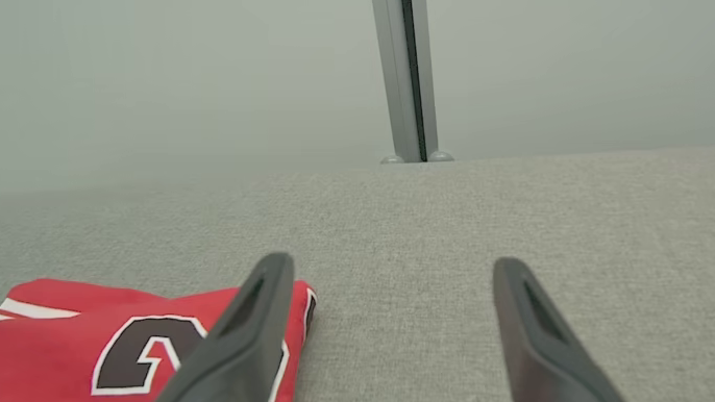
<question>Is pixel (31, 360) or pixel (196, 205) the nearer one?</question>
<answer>pixel (31, 360)</answer>
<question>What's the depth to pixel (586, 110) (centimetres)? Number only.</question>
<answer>64.8</answer>
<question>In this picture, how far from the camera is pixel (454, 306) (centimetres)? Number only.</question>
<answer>25.2</answer>
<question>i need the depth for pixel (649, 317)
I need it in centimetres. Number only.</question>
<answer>22.5</answer>
